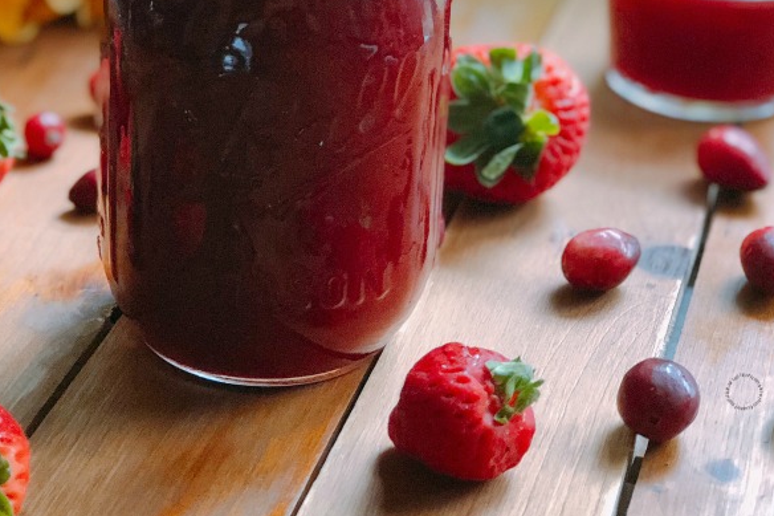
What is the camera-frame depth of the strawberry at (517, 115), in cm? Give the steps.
Edges: (516, 45), (516, 205)
Real span across the view ≈ 4.4 cm
Apparent span = 205 - 45 = 160 px
Focal length ≈ 1610 px
Depth = focal length × real span / apparent span = 1610 × 4.4 / 160 = 44.3 cm
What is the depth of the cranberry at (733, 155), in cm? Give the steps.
Edges: (696, 158), (766, 158)
Real span across the view ≈ 2.0 cm
Apparent span = 766 - 696 = 70 px
Depth = focal length × real span / apparent span = 1610 × 2.0 / 70 = 46.0 cm
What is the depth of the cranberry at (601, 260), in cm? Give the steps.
Edges: (561, 258), (640, 257)
Real span across the view ≈ 2.0 cm
Apparent span = √((640 - 561)² + (258 - 257)²) = 79 px
Depth = focal length × real span / apparent span = 1610 × 2.0 / 79 = 40.8 cm
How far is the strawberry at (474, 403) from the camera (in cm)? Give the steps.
Edges: (400, 390), (535, 433)
Real span across the view ≈ 3.0 cm
Apparent span = √((535 - 400)² + (433 - 390)²) = 142 px
Depth = focal length × real span / apparent span = 1610 × 3.0 / 142 = 34.0 cm
